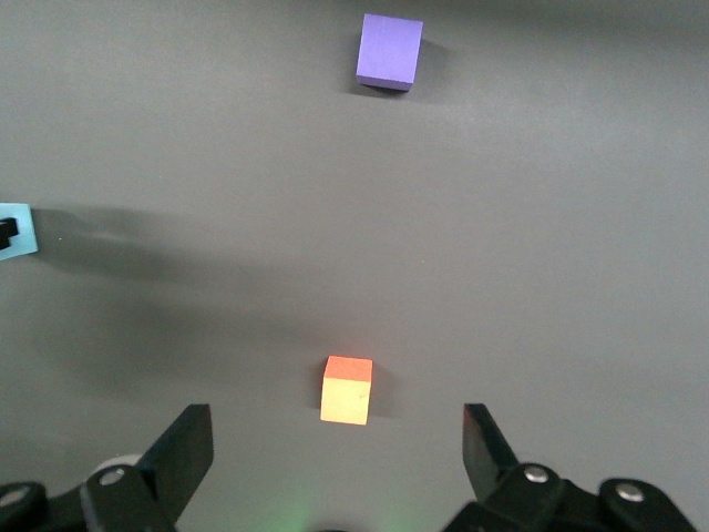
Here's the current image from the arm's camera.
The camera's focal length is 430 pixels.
Width-wise, the orange block seen at 346,390 comes in at 6 cm.
Along the camera's viewing axis, the purple block seen at 388,52 is 44 cm out.
The distance from the camera to the orange block seen at 346,390 is 55 cm.
The vector from the orange block seen at 346,390 to the purple block seen at 388,52 has a length of 40 cm.
